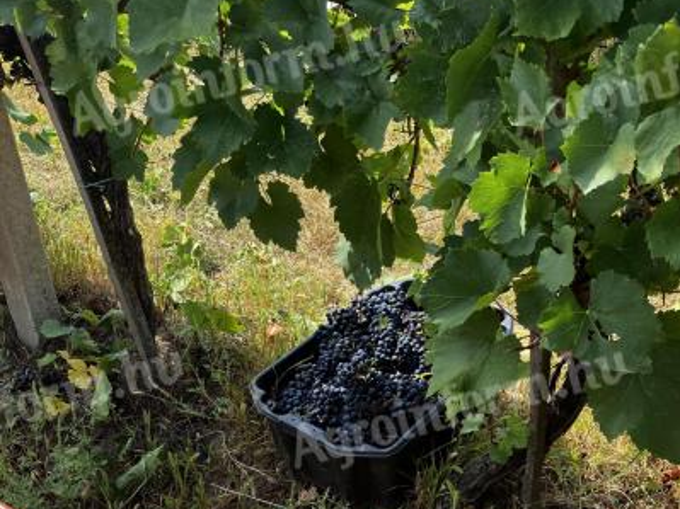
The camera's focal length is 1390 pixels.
So how far away from us is the black plastic crate near [360, 460] in this picture (cm)?
Roughly 263 cm.
The green leaf near [653, 397] or pixel [181, 424]: which one is nearer the camera?
The green leaf near [653, 397].
What depth would a depth sensor at the camera report for the crate filled with grapes near [358, 400] (cm)?
Roughly 274 cm.
From this vantage point, how far off is pixel [249, 302] (cm)?
Roughly 328 cm.
Estimate the camera's range to pixel [155, 503]. (Unit: cm)
Roughly 284 cm.
camera to pixel [466, 114] distance pls
(Unit: cm)
Roughly 194 cm.
Give the 3D distance separating the black plastic crate near [360, 460] and the crate filled with grapes near [358, 400]. (Unit: cm)
Roughly 16 cm.
